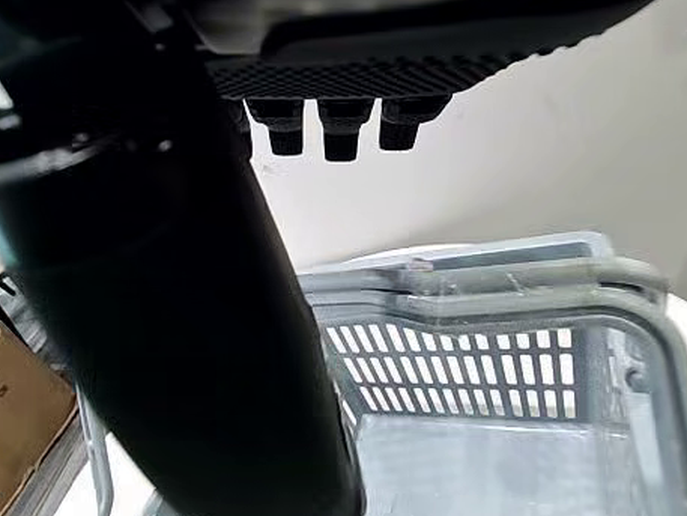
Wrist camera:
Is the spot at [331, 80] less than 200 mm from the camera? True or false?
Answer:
True
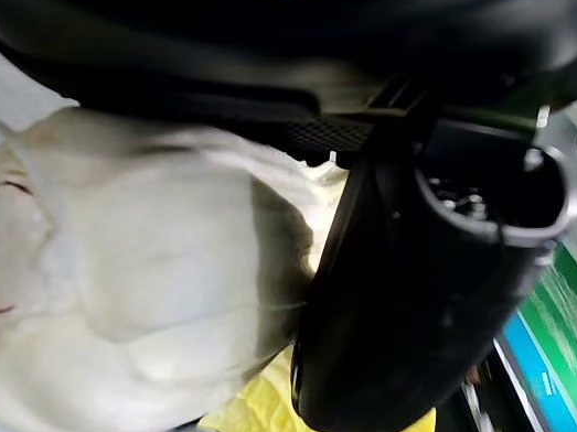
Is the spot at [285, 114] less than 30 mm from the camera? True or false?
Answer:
False
